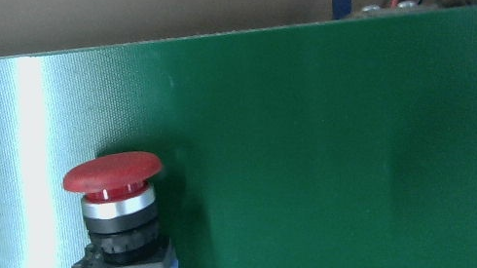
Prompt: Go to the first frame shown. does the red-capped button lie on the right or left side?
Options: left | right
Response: left

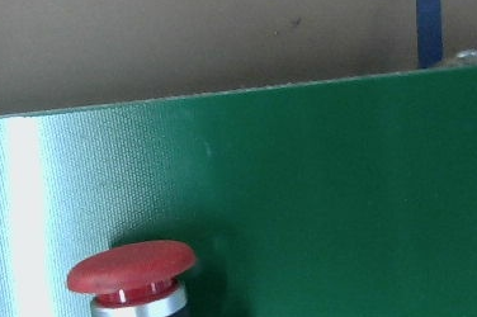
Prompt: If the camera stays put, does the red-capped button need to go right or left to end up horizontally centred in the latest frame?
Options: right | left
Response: right

